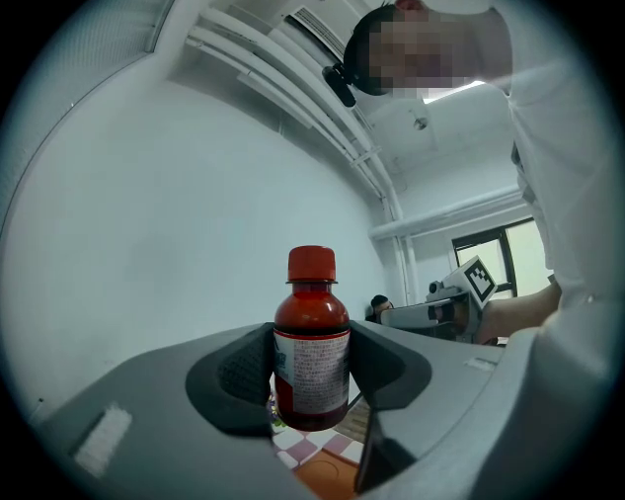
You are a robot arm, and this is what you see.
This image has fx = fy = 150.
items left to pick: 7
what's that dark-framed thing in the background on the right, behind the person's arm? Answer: that's a window.
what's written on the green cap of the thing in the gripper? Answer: the cap isn't green, it's red, and i can't see any writing on it.
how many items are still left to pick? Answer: there are 7 items left to pick.
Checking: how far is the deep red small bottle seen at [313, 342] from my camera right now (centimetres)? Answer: 7.3
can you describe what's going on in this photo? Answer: a gripper is holding a small red bottle with a printed label in a plain room with pale walls. a person in a white top stands on the right with another device that has a black and white marker on it. there are pipes along the ceiling and a window in the back.
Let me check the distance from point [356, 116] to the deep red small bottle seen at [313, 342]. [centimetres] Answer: 230.6
